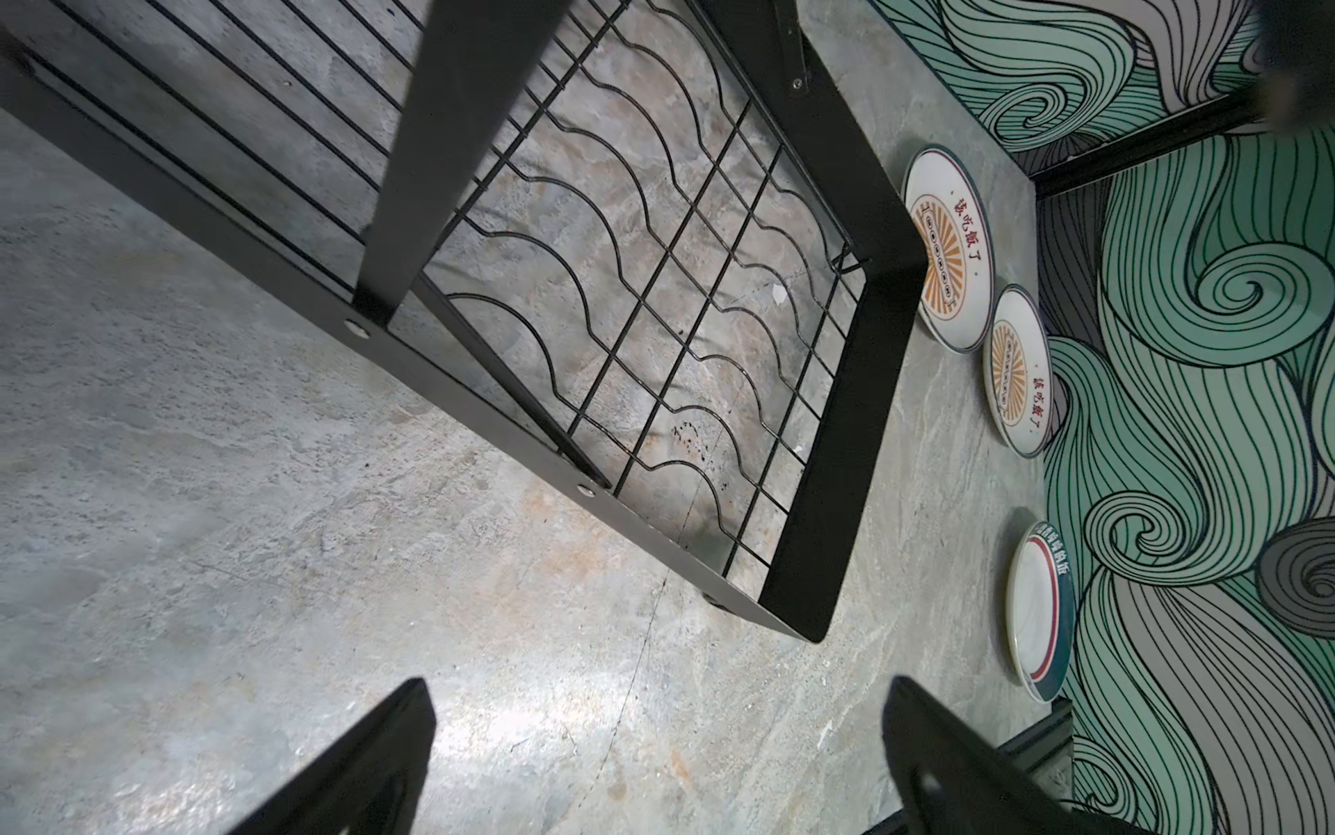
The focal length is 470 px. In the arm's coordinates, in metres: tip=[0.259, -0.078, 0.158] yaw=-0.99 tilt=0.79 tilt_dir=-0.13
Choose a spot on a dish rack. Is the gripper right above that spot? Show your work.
Dish rack: pixel (577, 204)
Where the gripper would land: (475, 575)
Error right in the image ~ 0.043 m
Error up in the image ~ 0.179 m
Image right, in the arm's axes = (cos(yaw), sin(yaw)) = (cos(-0.99), sin(-0.99)) = (0.549, -0.836)
Image up, in the arm's axes = (-sin(yaw), cos(yaw)) = (0.836, 0.549)
Move = error right * image right + error up * image up = 0.043 * (0.549, -0.836) + 0.179 * (0.836, 0.549) = (0.173, 0.062) m
Target = tip + move = (0.259, -0.078) + (0.173, 0.062) = (0.432, -0.016) m
Distance to move = sqrt(0.173**2 + 0.062**2) = 0.184 m
Lined up (within 0.02 m)? 0.184 >= 0.02, so no
